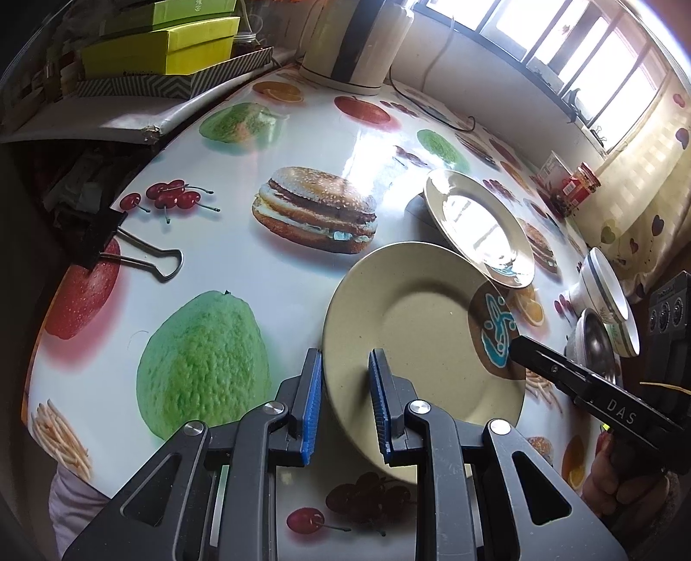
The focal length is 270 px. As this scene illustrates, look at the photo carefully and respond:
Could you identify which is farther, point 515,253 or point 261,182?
point 515,253

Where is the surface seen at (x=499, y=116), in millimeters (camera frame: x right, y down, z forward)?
(403, -449, 490)

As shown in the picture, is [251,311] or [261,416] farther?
[251,311]

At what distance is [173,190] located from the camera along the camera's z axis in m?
0.162

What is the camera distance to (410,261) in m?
0.153

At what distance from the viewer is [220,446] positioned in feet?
0.199

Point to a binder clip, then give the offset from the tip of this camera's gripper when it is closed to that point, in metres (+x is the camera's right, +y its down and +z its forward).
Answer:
(125, 250), offset (-0.144, -0.060, 0.000)

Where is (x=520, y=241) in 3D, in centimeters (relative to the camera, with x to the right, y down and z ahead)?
(19.8, -5.3, 24.7)

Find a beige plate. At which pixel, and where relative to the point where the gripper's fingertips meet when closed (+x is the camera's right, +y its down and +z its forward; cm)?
(415, 328), offset (4.1, -1.2, 1.6)

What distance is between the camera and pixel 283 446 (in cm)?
6.5

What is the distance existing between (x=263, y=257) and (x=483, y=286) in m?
0.150

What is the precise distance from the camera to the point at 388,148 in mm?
270

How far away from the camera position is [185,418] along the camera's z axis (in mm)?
105

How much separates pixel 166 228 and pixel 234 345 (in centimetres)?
9.6

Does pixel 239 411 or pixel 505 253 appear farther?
pixel 505 253

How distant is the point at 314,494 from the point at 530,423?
7.22 inches

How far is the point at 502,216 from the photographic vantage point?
26.1 centimetres

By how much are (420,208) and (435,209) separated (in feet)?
0.095

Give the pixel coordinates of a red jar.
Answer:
(579, 186)

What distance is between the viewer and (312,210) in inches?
7.50
